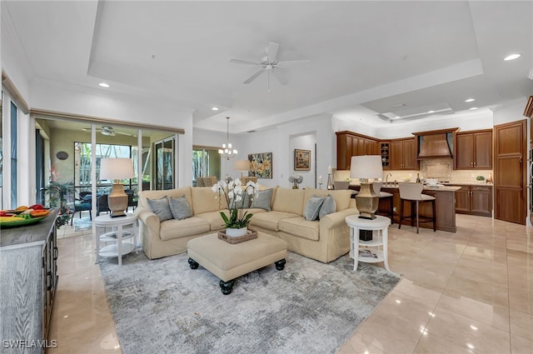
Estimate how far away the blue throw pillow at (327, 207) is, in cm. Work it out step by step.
Edge pixels: (330, 194), (319, 220)
Real size: about 40.8 cm
Apparent size = sqrt((330 - 319)^2 + (220 - 194)^2) = 28 px
Focal length: about 230 px
Depth = focal length * real size / apparent size = 230 * 40.8 / 28 = 335.1 cm
